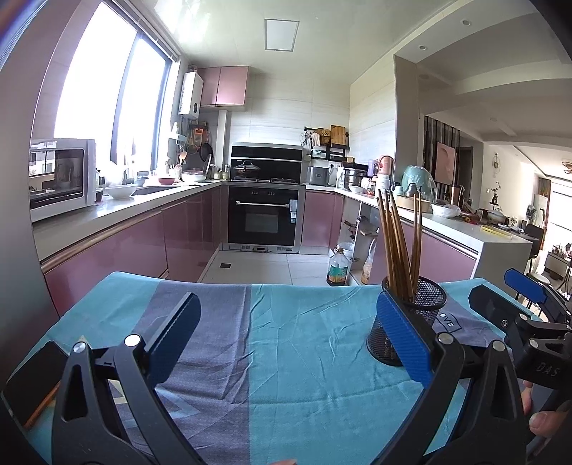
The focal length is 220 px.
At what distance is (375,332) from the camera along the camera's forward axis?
247 mm

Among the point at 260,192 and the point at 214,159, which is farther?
the point at 214,159

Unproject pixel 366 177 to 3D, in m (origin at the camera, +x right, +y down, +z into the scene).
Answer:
(0.726, -0.489, 1.920)

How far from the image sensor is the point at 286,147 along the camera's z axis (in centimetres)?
258.3

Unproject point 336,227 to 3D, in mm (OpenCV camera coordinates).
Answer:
(518, -35, 2343)

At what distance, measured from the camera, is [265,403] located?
166 mm

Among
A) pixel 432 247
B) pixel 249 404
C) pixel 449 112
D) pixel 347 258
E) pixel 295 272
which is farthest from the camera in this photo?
pixel 449 112

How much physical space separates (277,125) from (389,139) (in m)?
1.474

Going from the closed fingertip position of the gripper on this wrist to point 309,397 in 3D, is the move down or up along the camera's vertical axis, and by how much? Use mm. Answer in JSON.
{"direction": "down", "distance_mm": 136}

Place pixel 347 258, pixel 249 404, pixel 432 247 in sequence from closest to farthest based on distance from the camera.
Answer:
pixel 249 404 < pixel 432 247 < pixel 347 258

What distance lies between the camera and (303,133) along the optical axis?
265.4 centimetres

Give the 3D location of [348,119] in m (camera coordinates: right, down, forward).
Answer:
(0.823, -1.512, 2.645)

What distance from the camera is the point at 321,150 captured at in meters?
2.684

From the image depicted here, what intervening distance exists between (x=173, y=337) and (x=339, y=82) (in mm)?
3195

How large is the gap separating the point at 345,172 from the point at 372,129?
1.849 feet

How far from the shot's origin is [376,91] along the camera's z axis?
1799mm

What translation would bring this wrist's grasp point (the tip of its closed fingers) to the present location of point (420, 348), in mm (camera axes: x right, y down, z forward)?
(52, 11, -66)

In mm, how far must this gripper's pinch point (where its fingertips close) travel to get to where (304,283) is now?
1779

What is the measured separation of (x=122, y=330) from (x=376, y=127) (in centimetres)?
234.4

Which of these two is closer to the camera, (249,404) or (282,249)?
(249,404)

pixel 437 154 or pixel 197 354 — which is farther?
pixel 437 154

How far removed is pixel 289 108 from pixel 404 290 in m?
2.841

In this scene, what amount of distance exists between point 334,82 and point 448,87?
156.6 centimetres

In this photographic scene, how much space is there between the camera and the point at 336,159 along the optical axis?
274.2cm

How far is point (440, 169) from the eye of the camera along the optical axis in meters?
2.862

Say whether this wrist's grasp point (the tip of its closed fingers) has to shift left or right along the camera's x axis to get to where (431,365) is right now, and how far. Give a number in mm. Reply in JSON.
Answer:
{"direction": "right", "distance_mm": 54}

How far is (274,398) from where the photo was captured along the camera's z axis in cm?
17.3
